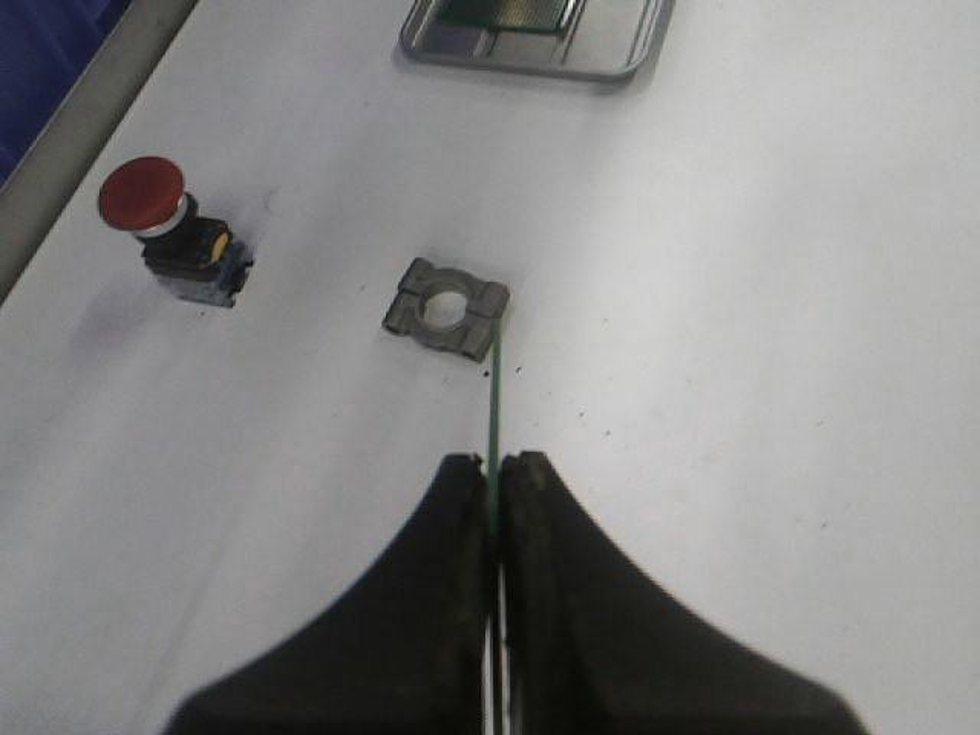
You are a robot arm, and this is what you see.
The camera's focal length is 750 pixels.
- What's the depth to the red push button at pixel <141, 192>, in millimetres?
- 327 mm
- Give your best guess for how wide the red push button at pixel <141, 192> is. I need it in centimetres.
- 3.5 cm
